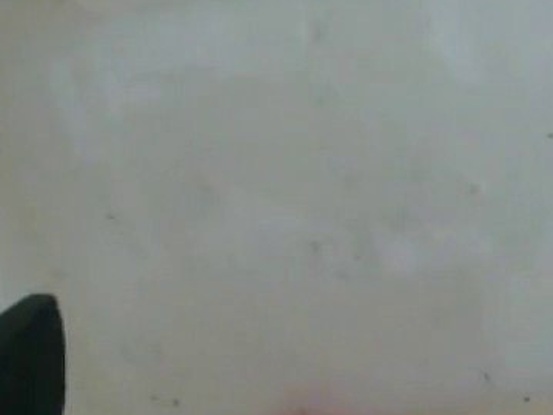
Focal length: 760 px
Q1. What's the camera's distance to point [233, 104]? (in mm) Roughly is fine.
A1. 142 mm

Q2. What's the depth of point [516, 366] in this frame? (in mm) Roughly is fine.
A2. 155 mm

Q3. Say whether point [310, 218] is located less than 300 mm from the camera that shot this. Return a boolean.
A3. true

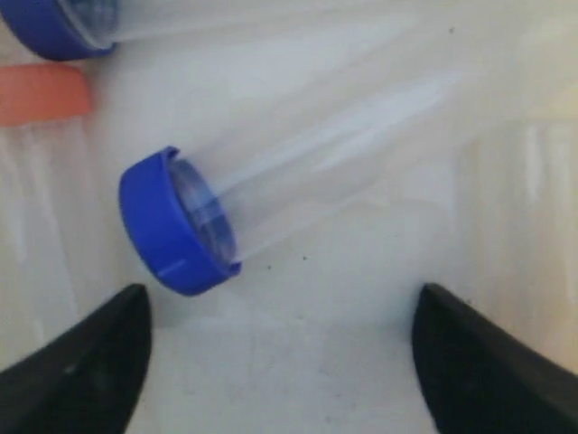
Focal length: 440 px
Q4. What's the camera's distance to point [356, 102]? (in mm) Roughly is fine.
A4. 113 mm

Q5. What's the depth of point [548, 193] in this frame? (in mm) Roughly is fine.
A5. 114 mm

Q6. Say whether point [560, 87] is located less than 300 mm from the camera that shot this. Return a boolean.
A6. true

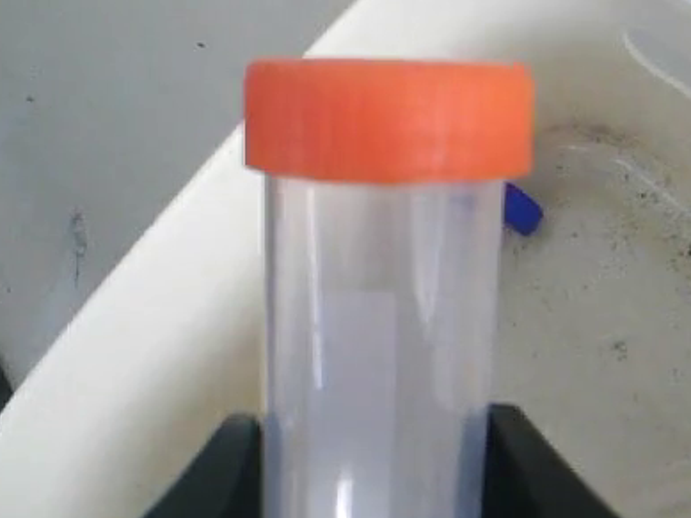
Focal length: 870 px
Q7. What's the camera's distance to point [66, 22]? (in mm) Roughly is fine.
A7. 450 mm

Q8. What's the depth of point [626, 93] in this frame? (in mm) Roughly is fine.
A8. 270 mm

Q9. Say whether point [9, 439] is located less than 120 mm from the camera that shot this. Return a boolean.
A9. false

